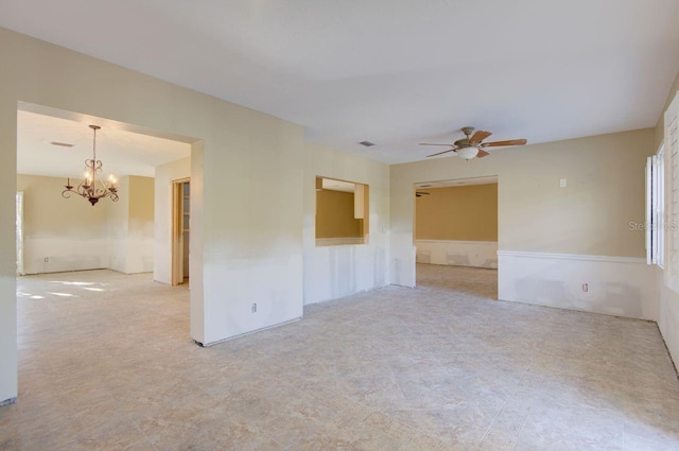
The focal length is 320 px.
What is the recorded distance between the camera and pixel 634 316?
4504mm

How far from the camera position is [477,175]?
19.4 ft

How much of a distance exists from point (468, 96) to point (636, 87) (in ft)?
5.21

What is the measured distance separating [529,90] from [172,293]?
6299mm

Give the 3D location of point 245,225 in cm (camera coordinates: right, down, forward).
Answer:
(-109, 0, 376)

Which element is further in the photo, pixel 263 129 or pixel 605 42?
pixel 263 129

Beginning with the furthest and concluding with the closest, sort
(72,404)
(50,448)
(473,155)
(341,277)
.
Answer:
(341,277) > (473,155) > (72,404) > (50,448)

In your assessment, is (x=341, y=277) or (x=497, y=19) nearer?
(x=497, y=19)

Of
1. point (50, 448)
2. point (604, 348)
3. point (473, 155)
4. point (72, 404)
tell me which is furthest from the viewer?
point (473, 155)

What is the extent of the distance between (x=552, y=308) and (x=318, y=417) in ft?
14.9

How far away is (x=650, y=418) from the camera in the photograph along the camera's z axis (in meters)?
2.16

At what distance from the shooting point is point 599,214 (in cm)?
481

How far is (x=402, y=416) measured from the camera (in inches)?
86.0

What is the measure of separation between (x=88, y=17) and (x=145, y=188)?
24.7 ft

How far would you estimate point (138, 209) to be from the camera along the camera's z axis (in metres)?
8.64

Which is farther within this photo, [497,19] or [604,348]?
[604,348]

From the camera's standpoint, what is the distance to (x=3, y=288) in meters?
2.26

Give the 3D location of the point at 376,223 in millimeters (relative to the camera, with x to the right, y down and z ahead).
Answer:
(765, -44, 6766)

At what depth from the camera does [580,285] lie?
4926 millimetres

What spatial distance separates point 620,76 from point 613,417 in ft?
9.42

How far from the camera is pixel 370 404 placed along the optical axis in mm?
2322

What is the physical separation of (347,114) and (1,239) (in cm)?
335

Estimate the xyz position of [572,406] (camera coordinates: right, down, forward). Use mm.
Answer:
(1655, 1289, 2299)
